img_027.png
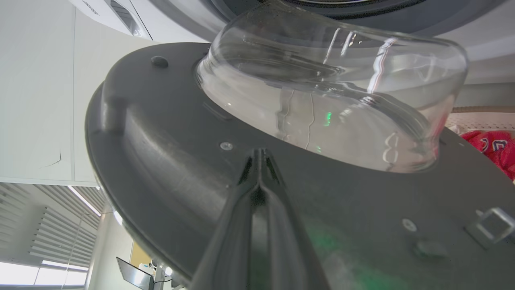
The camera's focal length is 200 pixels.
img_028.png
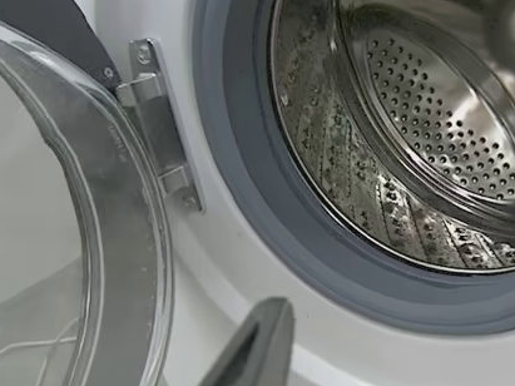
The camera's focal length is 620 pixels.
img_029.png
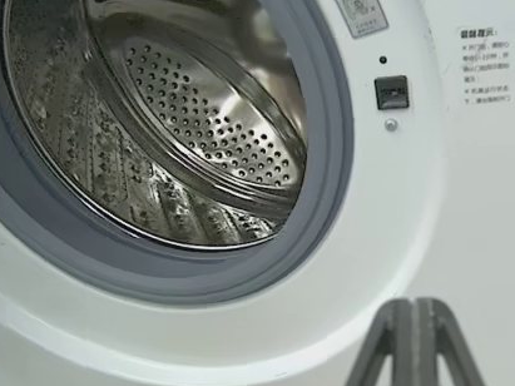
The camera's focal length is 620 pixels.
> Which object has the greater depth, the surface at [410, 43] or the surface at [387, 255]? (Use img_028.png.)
the surface at [410, 43]
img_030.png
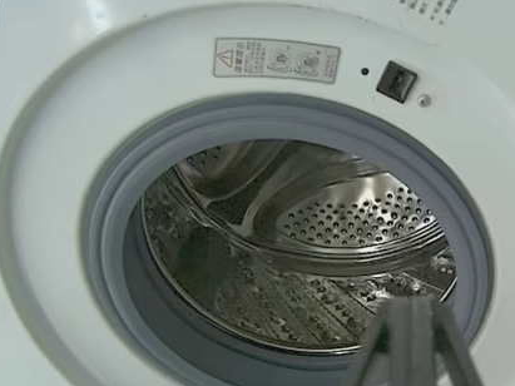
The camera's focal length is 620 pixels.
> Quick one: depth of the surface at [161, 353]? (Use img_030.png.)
23.9 inches
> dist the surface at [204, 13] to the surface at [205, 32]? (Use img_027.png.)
2.2 inches
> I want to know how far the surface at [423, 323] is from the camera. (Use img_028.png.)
18.2 inches
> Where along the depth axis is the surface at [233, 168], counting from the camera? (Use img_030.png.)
36.6 inches
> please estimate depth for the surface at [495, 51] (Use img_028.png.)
28.8 inches
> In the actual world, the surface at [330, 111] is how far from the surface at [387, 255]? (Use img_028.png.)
11.8 inches
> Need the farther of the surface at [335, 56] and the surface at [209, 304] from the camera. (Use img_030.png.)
the surface at [209, 304]
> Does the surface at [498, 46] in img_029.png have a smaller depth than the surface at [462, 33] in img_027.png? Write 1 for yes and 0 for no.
0
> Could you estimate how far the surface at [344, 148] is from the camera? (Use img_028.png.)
31.5 inches
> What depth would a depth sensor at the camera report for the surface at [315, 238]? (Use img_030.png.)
37.8 inches
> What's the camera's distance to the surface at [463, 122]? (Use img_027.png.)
16.6 inches
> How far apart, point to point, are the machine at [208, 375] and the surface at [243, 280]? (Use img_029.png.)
4.5 inches
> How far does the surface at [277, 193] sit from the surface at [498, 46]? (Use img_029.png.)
22.2 inches
